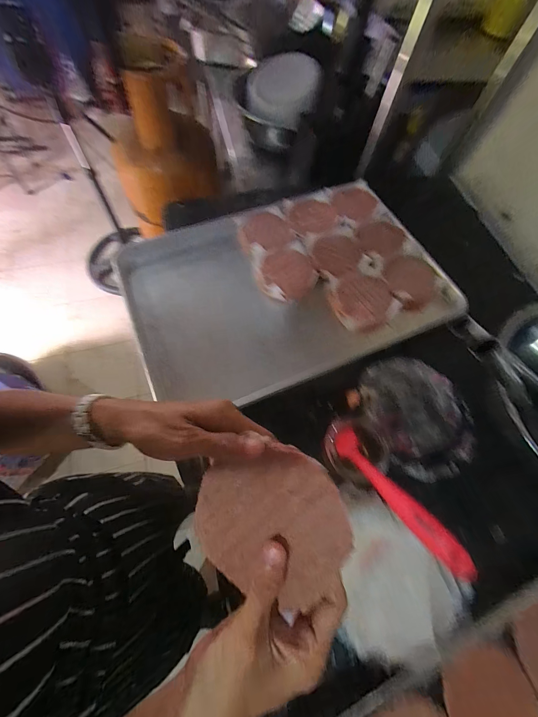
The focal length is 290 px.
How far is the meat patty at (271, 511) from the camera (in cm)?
20.8
